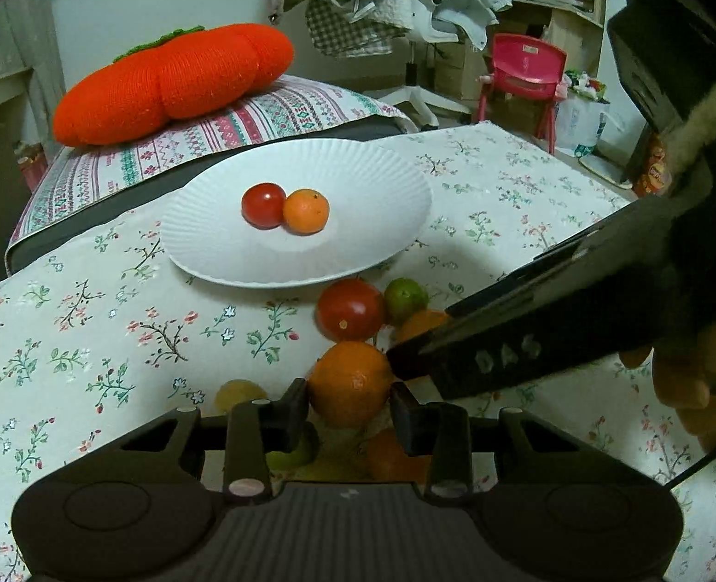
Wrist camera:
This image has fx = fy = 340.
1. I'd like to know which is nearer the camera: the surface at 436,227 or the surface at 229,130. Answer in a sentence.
Looking at the surface at 436,227 and the surface at 229,130, the camera sits closer to the surface at 436,227.
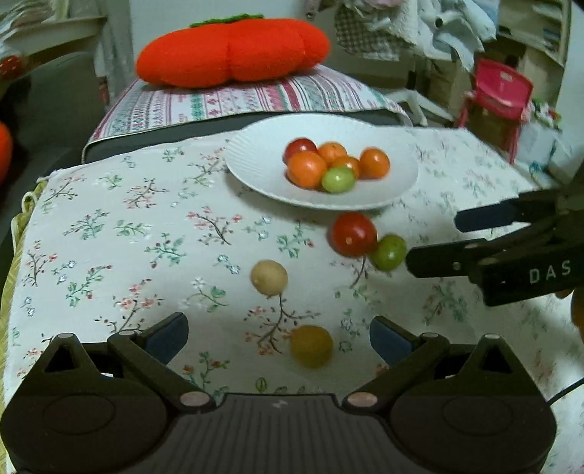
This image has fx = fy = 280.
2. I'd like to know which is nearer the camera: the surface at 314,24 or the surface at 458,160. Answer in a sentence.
Looking at the surface at 314,24 and the surface at 458,160, the camera sits closer to the surface at 458,160.
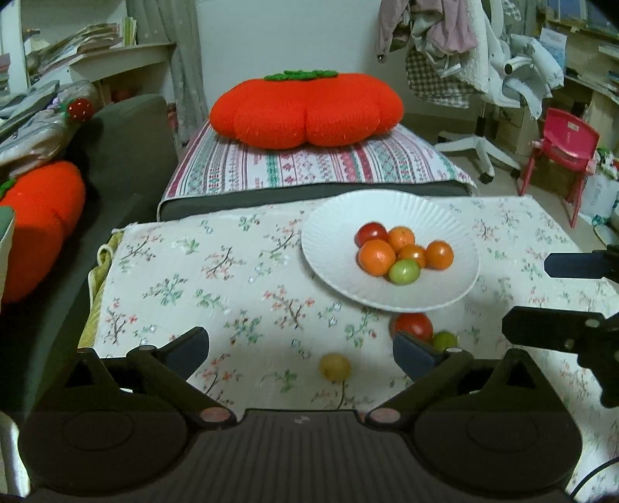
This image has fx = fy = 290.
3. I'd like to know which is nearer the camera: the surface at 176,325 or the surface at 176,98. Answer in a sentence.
Looking at the surface at 176,325 and the surface at 176,98, the camera sits closer to the surface at 176,325.
